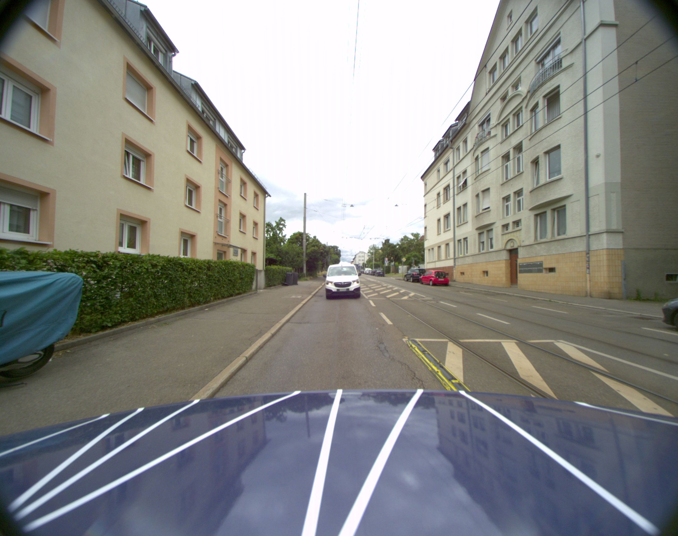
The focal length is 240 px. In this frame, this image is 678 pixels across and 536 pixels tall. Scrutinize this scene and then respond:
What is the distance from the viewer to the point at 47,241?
235 inches

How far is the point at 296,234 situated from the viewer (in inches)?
1180

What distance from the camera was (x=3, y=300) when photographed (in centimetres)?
263

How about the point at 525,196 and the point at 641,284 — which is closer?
the point at 641,284

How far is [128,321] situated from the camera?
5.36m

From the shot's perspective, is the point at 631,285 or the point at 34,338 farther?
the point at 631,285

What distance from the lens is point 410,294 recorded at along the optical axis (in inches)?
536

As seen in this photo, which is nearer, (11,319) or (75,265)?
(11,319)

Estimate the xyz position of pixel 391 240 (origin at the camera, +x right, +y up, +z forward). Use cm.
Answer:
(1296, 770, 6035)

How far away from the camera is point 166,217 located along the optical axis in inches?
395

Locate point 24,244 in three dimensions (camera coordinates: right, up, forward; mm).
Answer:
(-7647, 622, 5763)

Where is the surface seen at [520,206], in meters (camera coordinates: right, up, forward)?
(12.56, 4.46, 16.55)

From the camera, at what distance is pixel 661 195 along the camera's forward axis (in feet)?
35.4

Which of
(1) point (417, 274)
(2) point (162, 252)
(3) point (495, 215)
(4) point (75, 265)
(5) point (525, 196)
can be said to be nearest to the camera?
(4) point (75, 265)

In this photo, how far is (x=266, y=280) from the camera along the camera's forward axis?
1598cm

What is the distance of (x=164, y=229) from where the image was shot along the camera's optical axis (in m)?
9.93

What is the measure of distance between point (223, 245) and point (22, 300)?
502 inches

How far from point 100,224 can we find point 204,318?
430 cm

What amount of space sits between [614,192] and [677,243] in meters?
3.64

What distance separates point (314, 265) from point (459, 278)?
62.6ft

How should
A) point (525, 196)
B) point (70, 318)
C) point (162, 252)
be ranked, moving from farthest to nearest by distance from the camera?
point (525, 196) → point (162, 252) → point (70, 318)

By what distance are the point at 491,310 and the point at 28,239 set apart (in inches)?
543

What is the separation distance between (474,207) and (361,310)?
18453 millimetres
